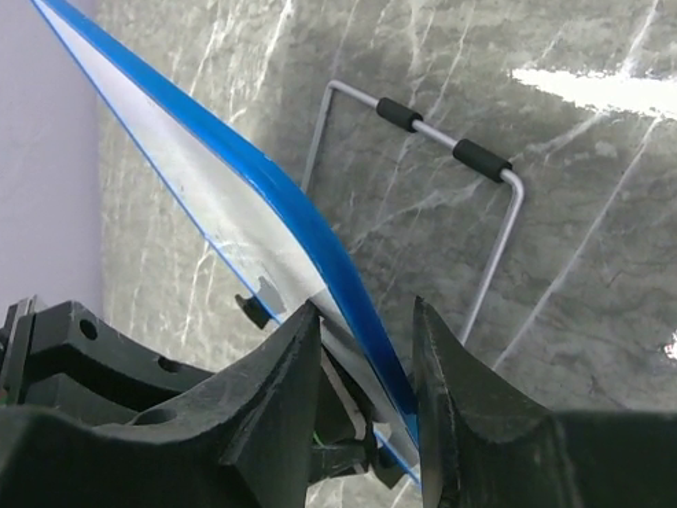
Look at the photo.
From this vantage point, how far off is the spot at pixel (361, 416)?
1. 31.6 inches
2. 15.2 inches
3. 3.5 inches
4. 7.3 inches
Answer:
4. 7.3 inches
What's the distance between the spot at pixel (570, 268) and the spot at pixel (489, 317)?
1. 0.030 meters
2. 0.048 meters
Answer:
2. 0.048 meters
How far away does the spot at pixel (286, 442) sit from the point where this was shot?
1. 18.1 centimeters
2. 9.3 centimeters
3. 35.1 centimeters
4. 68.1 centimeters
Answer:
2. 9.3 centimeters
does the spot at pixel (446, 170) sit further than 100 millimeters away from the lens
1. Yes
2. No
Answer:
1. Yes
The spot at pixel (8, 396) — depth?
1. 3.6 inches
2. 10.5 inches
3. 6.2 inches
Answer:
3. 6.2 inches
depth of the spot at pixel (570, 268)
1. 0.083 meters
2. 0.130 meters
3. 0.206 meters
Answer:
3. 0.206 meters
